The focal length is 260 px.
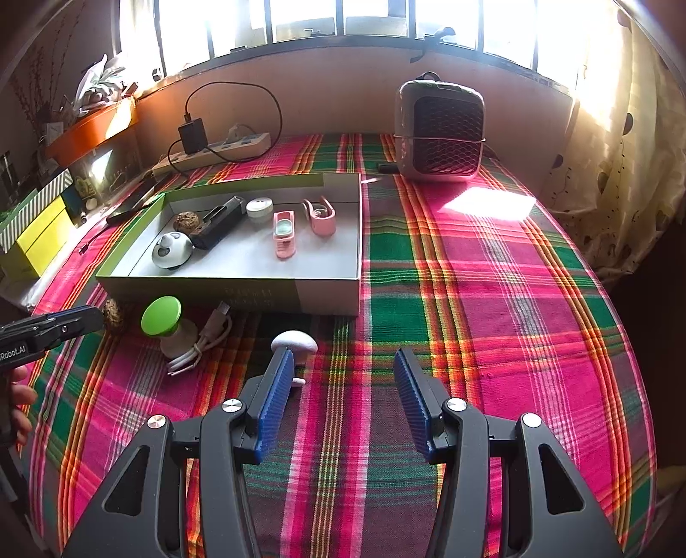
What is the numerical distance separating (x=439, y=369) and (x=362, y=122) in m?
0.500

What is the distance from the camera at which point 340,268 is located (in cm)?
20.5

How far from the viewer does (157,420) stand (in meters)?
0.063

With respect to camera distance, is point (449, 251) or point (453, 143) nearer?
point (449, 251)

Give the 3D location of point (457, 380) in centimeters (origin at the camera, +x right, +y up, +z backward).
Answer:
(6.9, -5.5, -14.0)

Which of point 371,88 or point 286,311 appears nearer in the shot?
point 286,311

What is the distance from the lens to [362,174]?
32.7 cm

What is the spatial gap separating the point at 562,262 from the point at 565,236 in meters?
0.066

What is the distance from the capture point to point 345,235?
233 millimetres

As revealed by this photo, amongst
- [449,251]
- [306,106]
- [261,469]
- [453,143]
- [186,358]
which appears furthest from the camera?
[306,106]

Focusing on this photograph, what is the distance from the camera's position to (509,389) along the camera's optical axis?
0.429 ft

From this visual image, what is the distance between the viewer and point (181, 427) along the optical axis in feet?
0.220

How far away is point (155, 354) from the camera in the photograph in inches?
6.16

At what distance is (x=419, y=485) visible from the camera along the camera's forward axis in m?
0.102

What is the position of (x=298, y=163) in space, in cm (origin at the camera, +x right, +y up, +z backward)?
(-6.6, 19.1, -37.0)

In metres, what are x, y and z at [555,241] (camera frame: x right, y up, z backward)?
(0.248, 0.054, -0.229)

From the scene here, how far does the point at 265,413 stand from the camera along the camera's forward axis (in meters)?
0.075

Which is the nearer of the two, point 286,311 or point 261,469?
point 261,469

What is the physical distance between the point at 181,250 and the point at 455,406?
24.5 centimetres

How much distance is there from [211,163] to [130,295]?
1.107 feet

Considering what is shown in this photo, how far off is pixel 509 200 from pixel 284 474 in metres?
0.376

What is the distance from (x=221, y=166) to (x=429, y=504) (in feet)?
1.679

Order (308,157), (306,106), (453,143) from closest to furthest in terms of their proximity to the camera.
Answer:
1. (453,143)
2. (308,157)
3. (306,106)
